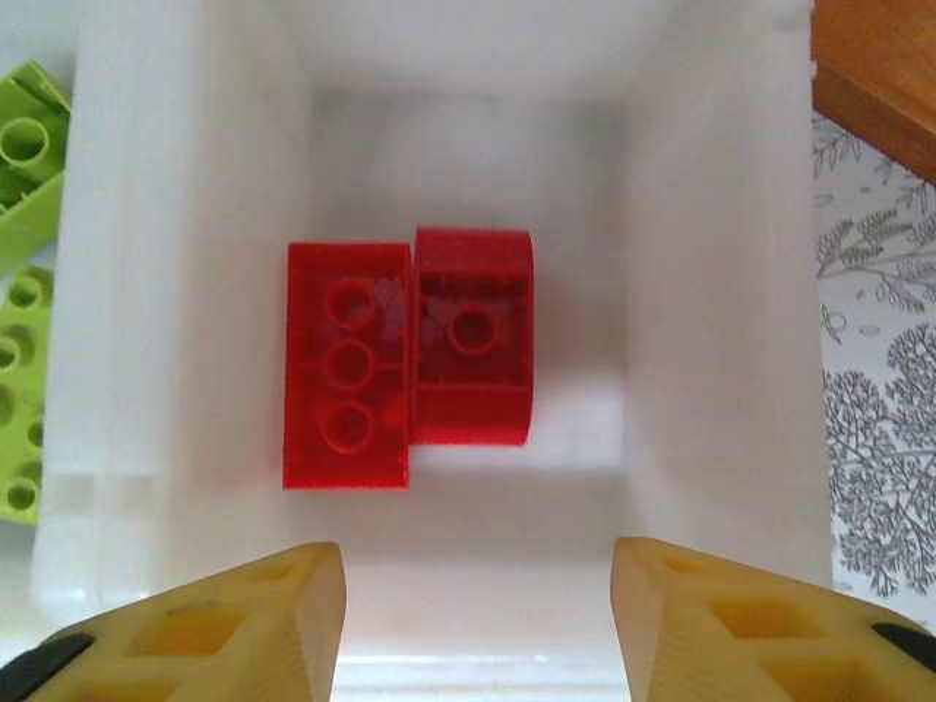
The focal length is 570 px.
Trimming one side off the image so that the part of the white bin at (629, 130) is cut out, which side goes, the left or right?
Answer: Right
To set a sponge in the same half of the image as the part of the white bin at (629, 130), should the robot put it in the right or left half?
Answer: Right
